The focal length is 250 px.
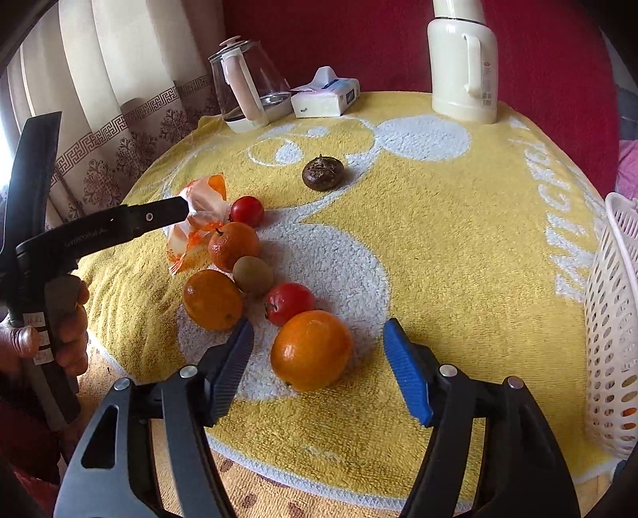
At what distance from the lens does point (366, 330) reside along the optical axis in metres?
0.134

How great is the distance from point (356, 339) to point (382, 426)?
5.2cm

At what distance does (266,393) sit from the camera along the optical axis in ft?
0.387

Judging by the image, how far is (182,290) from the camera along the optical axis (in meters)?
0.187

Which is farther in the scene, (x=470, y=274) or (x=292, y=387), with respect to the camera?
(x=470, y=274)

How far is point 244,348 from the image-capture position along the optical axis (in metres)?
0.097

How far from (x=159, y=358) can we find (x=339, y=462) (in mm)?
139

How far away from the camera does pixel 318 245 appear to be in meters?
0.186

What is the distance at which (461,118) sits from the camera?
0.977 feet

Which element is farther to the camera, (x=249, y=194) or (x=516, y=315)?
(x=249, y=194)

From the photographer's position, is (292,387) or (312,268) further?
(312,268)

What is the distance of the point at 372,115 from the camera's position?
346 mm

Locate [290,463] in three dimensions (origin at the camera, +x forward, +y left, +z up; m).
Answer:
(0.089, 0.013, -0.099)

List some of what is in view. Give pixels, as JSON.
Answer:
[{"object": "white perforated plastic basket", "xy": [612, 319]}]

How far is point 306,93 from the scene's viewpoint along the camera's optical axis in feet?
1.186

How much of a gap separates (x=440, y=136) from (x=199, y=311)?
32.8 cm

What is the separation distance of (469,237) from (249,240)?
164 mm

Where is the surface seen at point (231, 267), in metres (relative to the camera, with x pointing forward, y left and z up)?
(0.167, 0.060, -0.004)
